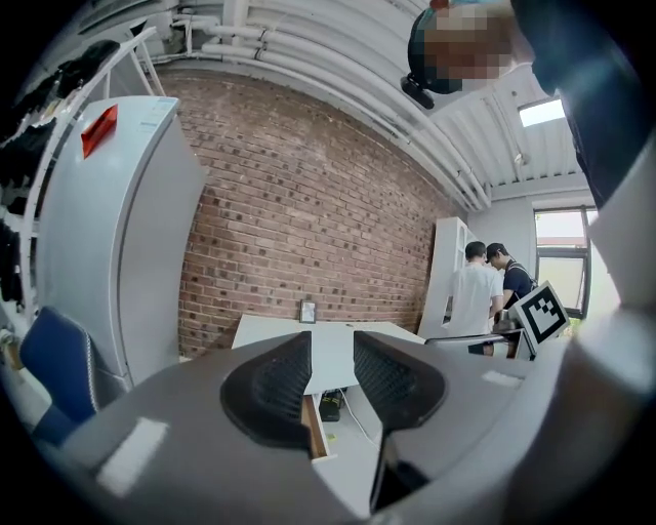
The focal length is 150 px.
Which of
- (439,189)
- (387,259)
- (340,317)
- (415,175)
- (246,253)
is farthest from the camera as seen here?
(439,189)

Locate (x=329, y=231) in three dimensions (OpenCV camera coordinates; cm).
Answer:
(-1.3, -18.3, 105.0)

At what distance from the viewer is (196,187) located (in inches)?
22.61

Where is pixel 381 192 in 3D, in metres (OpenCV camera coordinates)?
(0.432, -0.565, 1.242)

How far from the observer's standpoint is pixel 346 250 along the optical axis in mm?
1113

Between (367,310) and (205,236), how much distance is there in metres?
1.244

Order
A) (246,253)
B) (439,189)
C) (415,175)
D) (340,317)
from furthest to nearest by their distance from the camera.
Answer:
1. (439,189)
2. (415,175)
3. (340,317)
4. (246,253)

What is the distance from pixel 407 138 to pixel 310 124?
3.040 ft

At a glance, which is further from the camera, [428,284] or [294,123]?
[428,284]

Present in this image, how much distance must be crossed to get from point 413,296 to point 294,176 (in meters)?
1.544

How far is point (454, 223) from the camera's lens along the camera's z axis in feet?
4.415

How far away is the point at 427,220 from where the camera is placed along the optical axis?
1552mm

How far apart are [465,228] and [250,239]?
6.790ft

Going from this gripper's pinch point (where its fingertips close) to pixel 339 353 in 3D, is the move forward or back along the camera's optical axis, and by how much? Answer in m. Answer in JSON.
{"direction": "forward", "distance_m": 0.549}

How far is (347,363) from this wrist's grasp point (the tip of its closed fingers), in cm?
61.9

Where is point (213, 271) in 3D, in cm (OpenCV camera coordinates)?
(-66.5, 7.6, 75.3)

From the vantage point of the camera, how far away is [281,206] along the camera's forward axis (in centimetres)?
90.6

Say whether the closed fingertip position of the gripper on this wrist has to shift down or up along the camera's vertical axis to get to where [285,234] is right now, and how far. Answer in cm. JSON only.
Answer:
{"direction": "up", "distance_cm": 19.9}

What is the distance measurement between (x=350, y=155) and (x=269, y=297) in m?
1.202

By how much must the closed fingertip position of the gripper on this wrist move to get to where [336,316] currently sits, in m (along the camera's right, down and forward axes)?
(0.031, 0.378, 0.991)

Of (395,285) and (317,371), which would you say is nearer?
(317,371)

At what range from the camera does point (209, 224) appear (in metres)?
0.733

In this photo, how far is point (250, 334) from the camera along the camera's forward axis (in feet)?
2.088

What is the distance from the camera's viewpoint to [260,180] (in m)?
0.843

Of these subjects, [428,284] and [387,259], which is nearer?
[387,259]

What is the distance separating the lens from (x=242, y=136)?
0.764 metres

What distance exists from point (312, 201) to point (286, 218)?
21.0cm
